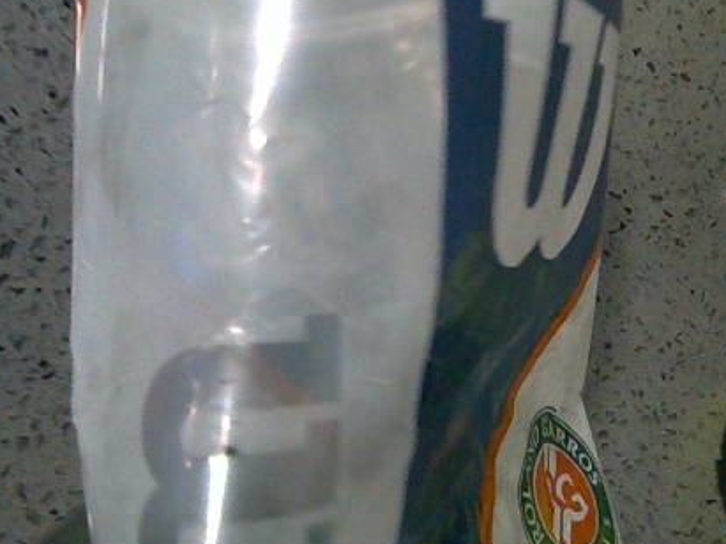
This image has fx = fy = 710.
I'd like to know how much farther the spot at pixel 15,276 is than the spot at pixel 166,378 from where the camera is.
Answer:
roughly 6.1 cm
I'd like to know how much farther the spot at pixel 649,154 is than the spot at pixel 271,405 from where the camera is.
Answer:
roughly 9.8 cm
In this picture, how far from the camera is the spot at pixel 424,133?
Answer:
roughly 6.6 cm
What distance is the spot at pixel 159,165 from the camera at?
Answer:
roughly 6.7 cm
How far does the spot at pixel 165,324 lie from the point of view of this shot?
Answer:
roughly 6.6 cm
